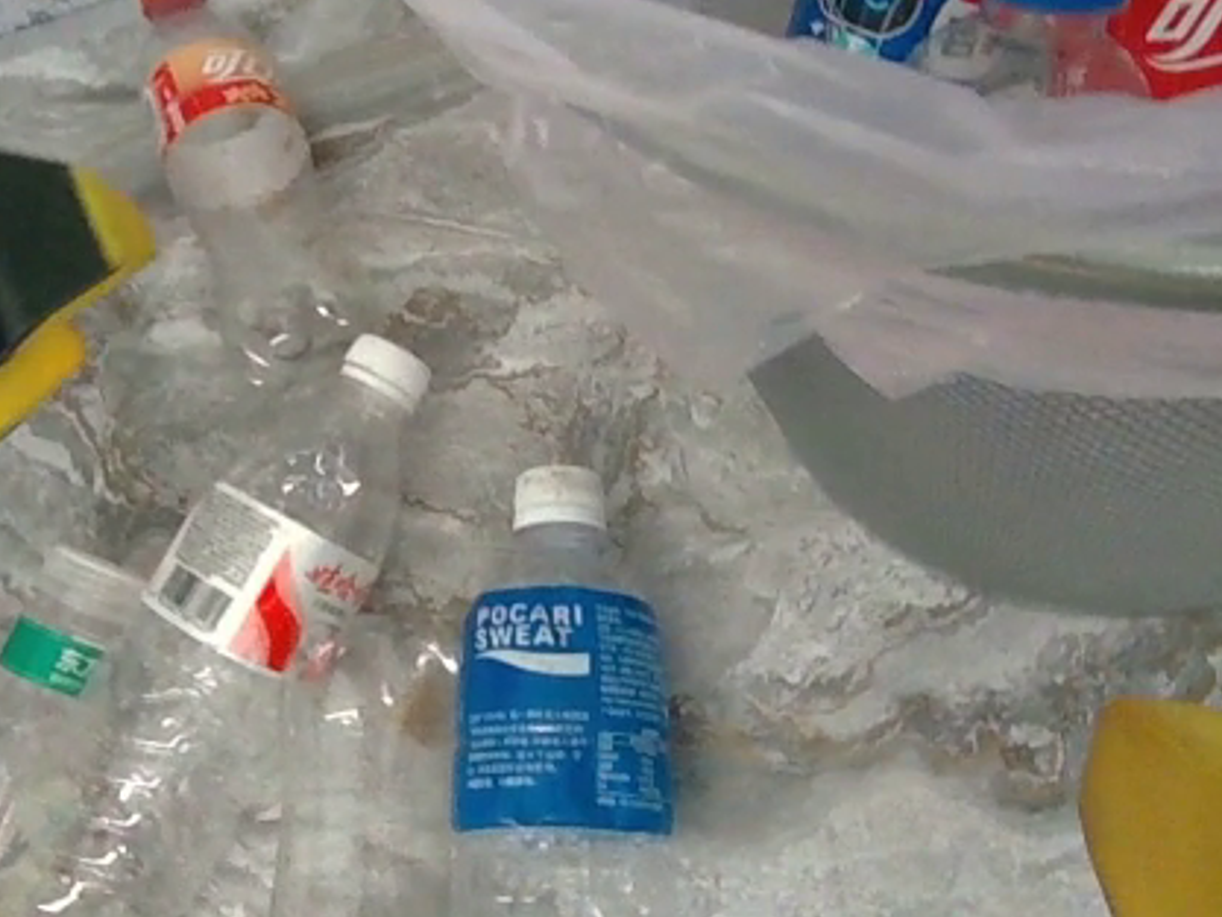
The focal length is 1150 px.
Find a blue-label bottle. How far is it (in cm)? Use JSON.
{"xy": [567, 713], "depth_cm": 32.8}
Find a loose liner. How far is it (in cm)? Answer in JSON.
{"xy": [567, 68], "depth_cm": 12.9}
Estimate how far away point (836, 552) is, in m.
0.38
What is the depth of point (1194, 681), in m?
0.33
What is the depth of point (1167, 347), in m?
0.12
